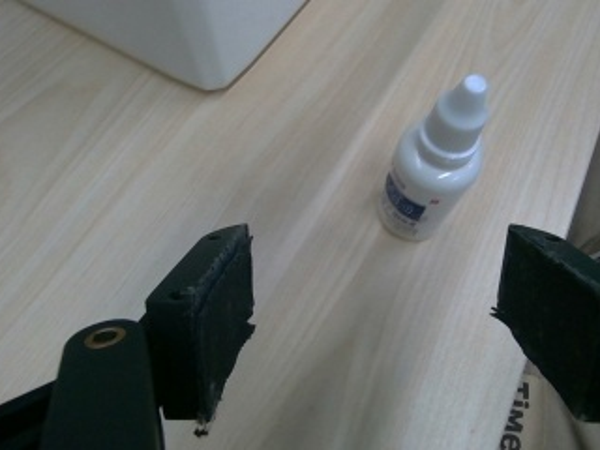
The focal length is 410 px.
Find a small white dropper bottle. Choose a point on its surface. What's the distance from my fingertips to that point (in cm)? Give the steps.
Where the fingertips would meet: pixel (376, 252), depth ≈ 11.4 cm
Small white dropper bottle: pixel (432, 164), depth ≈ 13.7 cm
Forward = object depth - fingertip depth = 13.7 - 11.4 = 2.3 cm
Right of the fingertips ≈ 2.1 cm
Down from the fingertips ≈ -2.8 cm
Total distance = √(forward² + right² + down²) = √(2.3² + 2.1² + (-2.8)²) = 4.2 cm
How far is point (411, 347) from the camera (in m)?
0.169
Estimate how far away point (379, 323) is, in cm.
17.2
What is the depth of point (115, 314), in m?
0.166
